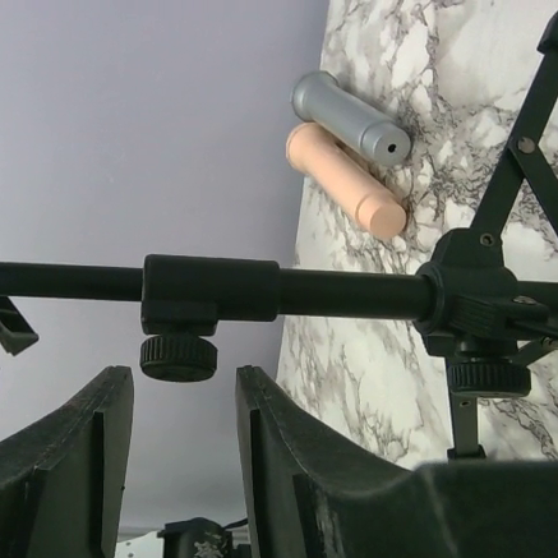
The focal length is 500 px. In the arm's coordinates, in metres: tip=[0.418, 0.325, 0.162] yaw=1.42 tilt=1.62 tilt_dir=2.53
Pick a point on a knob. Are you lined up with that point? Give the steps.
Knob: pixel (176, 356)
Where the gripper would land, going straight down: (184, 375)
Offset right in the picture ≈ 0.010 m
Offset up in the picture ≈ -0.009 m, ignoring height (the point only appears above the landing spot because of the viewpoint)
Picture right, in the arm's axes = (cos(yaw), sin(yaw)) = (cos(1.42), sin(1.42)) = (0.150, 0.989)
Picture up, in the arm's axes = (-sin(yaw), cos(yaw)) = (-0.989, 0.150)
Move = offset right * picture right + offset up * picture up = 0.010 * (0.150, 0.989) + (-0.009) * (-0.989, 0.150) = (0.010, 0.009) m
New position = tip + move = (0.418, 0.325) + (0.010, 0.009) = (0.428, 0.334) m
Length of the move = sqrt(0.010^2 + 0.009^2) = 0.013 m
Lined up (within 0.02 m)? 0.013 < 0.02, so yes
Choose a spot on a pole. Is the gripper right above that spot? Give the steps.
Pole: pixel (23, 277)
Where the gripper would land, going straight down: (184, 375)
Offset right in the picture ≈ 0.020 m, ignoring height (the point only appears left of the landing spot because of the viewpoint)
Offset up in the picture ≈ 0.012 m
Picture right, in the arm's axes = (cos(yaw), sin(yaw)) = (cos(1.42), sin(1.42)) = (0.150, 0.989)
Picture up, in the arm's axes = (-sin(yaw), cos(yaw)) = (-0.989, 0.150)
Move = offset right * picture right + offset up * picture up = 0.020 * (0.150, 0.989) + 0.012 * (-0.989, 0.150) = (-0.009, 0.022) m
New position = tip + move = (0.418, 0.325) + (-0.009, 0.022) = (0.409, 0.347) m
Length of the move = sqrt((-0.009)^2 + 0.022^2) = 0.024 m
Lined up (within 0.02 m)? 0.024 >= 0.02, so no
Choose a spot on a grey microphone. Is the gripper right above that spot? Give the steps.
Grey microphone: pixel (347, 116)
Where the gripper would land, going straight down: (184, 375)
Offset right in the picture ≈ 0.074 m
Offset up in the picture ≈ 0.272 m
Picture right, in the arm's axes = (cos(yaw), sin(yaw)) = (cos(1.42), sin(1.42)) = (0.150, 0.989)
Picture up, in the arm's axes = (-sin(yaw), cos(yaw)) = (-0.989, 0.150)
Move = offset right * picture right + offset up * picture up = 0.074 * (0.150, 0.989) + 0.272 * (-0.989, 0.150) = (-0.258, 0.114) m
New position = tip + move = (0.418, 0.325) + (-0.258, 0.114) = (0.160, 0.439) m
Length of the move = sqrt((-0.258)^2 + 0.114^2) = 0.282 m
Lined up (within 0.02 m)? 0.282 >= 0.02, so no
